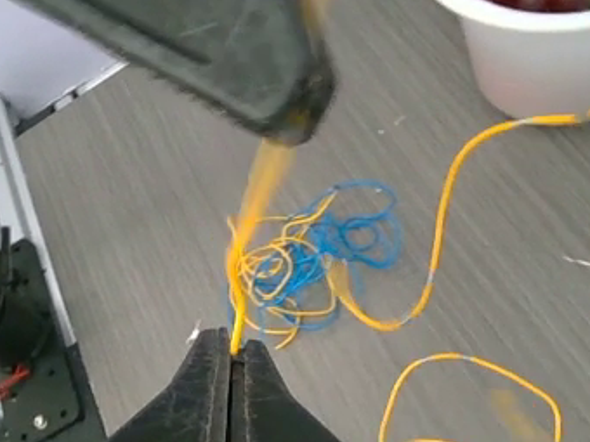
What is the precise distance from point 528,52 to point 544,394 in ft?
0.715

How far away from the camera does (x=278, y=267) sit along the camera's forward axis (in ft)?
1.782

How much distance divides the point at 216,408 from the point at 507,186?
460 millimetres

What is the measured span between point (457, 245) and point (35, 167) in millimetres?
431

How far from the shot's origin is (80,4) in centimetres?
9.7

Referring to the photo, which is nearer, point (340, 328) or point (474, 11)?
point (474, 11)

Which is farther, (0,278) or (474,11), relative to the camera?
(0,278)

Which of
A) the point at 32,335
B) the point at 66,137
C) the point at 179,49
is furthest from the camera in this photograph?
the point at 66,137

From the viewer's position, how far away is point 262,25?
9.5 cm

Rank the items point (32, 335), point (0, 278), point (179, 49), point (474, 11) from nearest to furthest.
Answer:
point (179, 49) < point (474, 11) < point (0, 278) < point (32, 335)

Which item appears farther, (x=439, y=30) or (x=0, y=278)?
(x=439, y=30)

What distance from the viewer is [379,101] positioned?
1.946 ft

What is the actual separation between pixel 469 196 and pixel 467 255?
0.160ft

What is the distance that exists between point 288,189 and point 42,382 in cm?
26.6

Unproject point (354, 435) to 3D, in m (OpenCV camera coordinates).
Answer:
(0.042, 0.150, 0.469)

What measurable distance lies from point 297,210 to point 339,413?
173 mm

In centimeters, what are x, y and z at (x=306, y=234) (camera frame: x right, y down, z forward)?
(0.9, 1.2, 55.2)

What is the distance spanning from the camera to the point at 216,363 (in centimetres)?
12.0

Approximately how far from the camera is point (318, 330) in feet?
1.686

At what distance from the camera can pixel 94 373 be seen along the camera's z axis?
1.818ft

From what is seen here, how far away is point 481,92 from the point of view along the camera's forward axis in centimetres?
56.7

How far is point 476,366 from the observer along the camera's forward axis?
0.468m

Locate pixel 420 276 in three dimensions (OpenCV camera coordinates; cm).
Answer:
(9.2, 4.2, 51.0)
